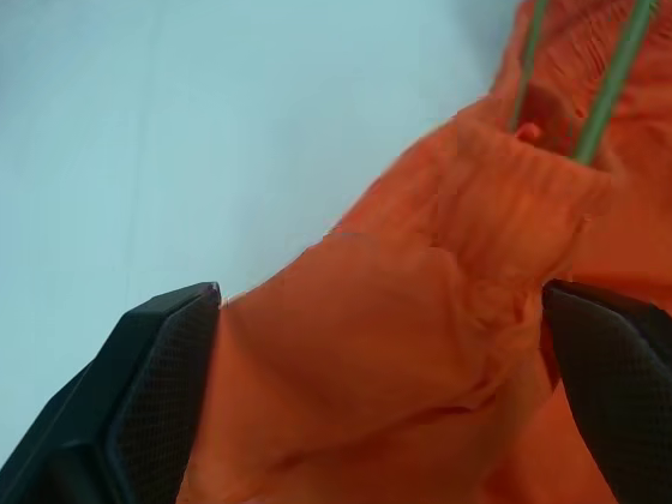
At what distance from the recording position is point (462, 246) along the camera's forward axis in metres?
0.087

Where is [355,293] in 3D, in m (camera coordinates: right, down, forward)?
(0.004, 0.008, 0.090)

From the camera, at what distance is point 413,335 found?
0.288 ft

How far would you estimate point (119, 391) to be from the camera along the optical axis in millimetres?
62

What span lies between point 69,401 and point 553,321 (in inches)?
3.16

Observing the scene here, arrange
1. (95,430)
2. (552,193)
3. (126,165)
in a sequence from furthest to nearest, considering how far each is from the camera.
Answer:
(126,165) → (552,193) → (95,430)

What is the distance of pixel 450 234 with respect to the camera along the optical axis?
8.9 centimetres

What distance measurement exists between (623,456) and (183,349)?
74 mm

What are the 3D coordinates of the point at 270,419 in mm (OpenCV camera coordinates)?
(-13, 34, 97)

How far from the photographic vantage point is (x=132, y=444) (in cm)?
6.3

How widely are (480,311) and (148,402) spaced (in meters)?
0.057

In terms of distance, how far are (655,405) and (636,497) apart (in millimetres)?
16

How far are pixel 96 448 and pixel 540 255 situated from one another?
0.242 feet

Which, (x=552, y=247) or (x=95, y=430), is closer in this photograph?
(x=95, y=430)

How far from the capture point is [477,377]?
3.51 inches

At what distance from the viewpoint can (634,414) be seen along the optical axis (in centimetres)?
7.1

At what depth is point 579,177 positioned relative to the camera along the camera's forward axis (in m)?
0.080

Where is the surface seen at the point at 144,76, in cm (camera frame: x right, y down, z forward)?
(-15.0, -13.8, 37.1)

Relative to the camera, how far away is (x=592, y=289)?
86mm

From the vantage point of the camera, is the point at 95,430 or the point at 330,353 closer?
the point at 95,430

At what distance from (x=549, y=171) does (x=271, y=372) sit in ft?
0.211

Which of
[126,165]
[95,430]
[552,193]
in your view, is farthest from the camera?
[126,165]
